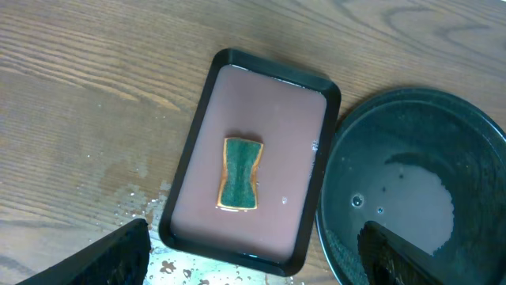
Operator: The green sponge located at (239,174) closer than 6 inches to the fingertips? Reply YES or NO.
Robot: NO.
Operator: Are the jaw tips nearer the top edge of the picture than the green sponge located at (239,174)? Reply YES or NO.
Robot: NO.
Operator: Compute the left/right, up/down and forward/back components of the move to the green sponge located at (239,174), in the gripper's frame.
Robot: Left: 0.8 inches, down: 4.6 inches and forward: 8.6 inches.
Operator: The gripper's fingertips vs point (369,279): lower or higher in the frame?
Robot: Higher.
